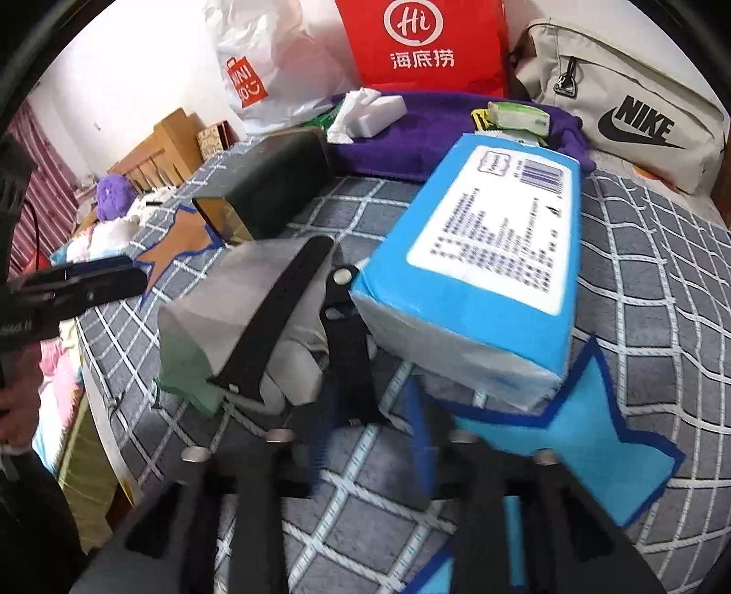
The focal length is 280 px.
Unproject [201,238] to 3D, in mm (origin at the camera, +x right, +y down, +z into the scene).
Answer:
(-194, -83, 272)

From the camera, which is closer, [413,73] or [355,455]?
[355,455]

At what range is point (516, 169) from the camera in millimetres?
130

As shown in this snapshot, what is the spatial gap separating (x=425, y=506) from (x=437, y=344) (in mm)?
76

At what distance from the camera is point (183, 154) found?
0.691 meters

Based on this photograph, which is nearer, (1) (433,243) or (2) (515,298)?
(2) (515,298)

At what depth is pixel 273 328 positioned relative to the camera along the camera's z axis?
0.464 feet

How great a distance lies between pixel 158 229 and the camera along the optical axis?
32.5 cm

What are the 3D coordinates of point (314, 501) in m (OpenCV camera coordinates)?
(-0.029, 0.095, 0.116)

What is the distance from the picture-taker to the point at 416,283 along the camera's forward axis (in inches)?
4.16

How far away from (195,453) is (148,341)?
0.210m

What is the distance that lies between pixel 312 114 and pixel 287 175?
0.266m

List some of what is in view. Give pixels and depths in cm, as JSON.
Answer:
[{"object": "blue tissue pack", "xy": [484, 270], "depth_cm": 10.1}, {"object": "black watch strap", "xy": [273, 315], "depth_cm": 14.7}]

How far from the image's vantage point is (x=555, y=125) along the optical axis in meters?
0.221

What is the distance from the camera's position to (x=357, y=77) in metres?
0.364

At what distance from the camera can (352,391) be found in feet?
0.443

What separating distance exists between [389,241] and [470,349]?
0.192ft

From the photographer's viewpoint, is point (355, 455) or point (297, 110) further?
point (297, 110)
